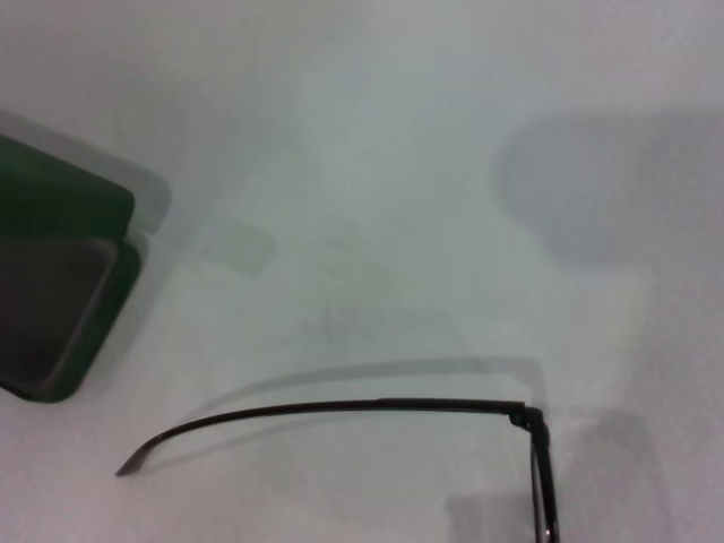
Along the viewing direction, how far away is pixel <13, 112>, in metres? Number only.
0.285
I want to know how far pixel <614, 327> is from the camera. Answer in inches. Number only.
9.3
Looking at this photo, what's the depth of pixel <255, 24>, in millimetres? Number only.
278
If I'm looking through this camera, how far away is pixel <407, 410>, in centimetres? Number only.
24.0
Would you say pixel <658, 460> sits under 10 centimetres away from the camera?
No.
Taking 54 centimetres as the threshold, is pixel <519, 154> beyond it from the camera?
No.
